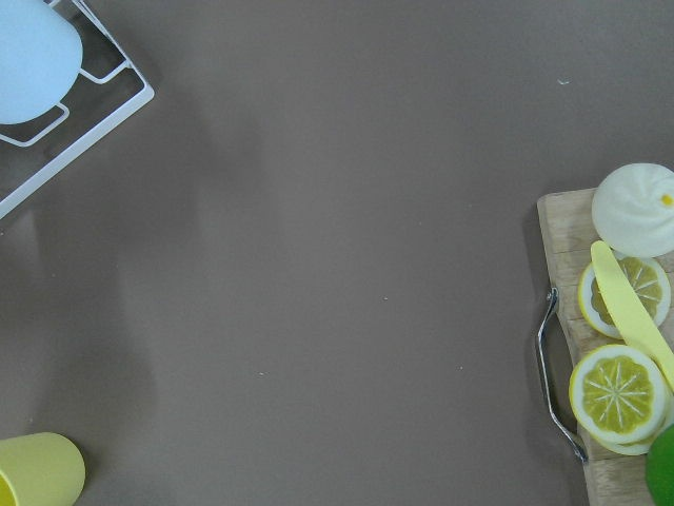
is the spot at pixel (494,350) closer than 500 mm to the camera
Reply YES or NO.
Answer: YES
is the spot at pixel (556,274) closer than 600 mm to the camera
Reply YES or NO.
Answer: YES
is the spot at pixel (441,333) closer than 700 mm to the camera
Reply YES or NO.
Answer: YES
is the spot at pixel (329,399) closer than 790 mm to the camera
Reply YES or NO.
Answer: YES
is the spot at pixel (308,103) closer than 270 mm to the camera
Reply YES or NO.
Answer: NO
